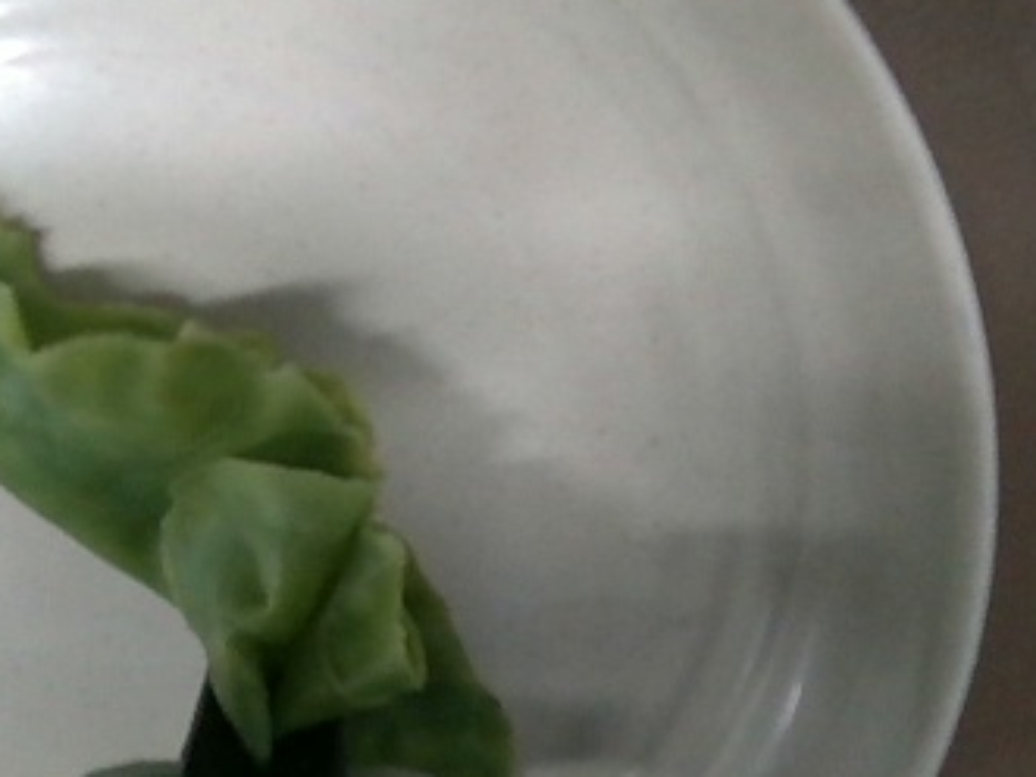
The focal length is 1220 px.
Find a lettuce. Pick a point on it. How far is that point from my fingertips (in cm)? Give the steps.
Where the fingertips would meet: pixel (278, 754), depth ≈ 16.4 cm
Lettuce: pixel (201, 462), depth ≈ 13.8 cm
Ahead = object depth − fingertip depth = 13.8 − 16.4 = -2.6 cm
Right of the fingertips ≈ -0.7 cm
Down from the fingertips ≈ -4.3 cm
Total distance = √(ahead² + right² + down²) = √((-2.6)² + (-0.7)² + (-4.3)²) = 5.1 cm
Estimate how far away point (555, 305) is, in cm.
14.1
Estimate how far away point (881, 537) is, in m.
0.139
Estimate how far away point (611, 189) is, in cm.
13.6
